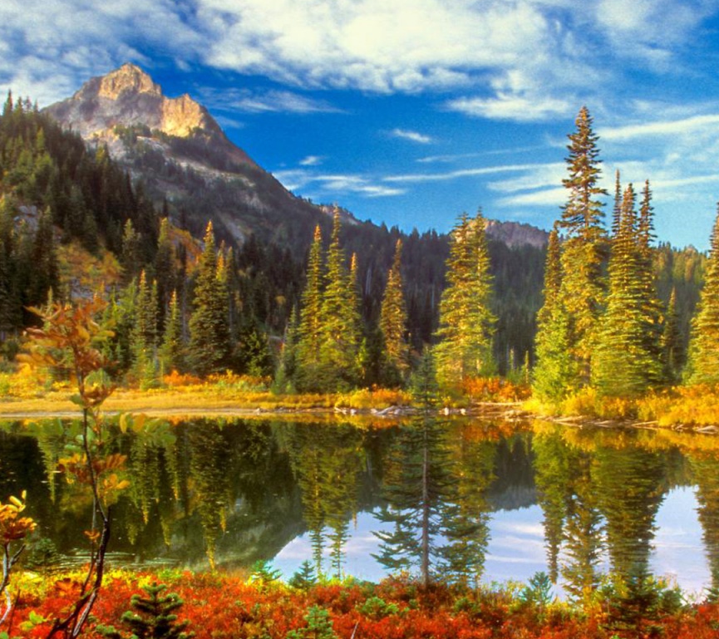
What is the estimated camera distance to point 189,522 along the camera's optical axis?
643 inches

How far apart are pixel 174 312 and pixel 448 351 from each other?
28764 mm

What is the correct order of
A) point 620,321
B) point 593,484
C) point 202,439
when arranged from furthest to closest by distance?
point 620,321 > point 202,439 > point 593,484

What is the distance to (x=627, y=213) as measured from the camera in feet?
146

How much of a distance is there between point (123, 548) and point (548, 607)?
30.2 ft

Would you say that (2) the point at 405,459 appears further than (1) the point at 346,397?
No

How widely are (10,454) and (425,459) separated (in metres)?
18.1

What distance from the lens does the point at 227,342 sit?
62.0 metres

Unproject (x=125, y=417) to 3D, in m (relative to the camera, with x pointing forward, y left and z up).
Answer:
(2.33, 0.83, -0.36)

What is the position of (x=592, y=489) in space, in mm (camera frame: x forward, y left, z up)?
(18771, -7126, -5217)

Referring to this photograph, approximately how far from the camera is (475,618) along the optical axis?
8.72 meters

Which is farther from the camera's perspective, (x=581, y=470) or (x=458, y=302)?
(x=458, y=302)

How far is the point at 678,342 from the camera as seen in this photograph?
57496 millimetres

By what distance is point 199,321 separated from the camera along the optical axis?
200ft

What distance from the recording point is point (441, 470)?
13.7 meters

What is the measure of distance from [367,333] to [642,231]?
1175 inches

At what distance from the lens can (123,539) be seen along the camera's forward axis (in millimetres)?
14581

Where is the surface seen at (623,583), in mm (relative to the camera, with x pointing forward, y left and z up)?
(9357, -4114, -4109)

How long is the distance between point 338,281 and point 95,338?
54.7m

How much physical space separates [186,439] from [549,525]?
67.4ft

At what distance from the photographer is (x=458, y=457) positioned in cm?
2410

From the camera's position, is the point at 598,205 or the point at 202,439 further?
the point at 598,205

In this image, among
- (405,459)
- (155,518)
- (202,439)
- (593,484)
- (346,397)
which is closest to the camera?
(405,459)
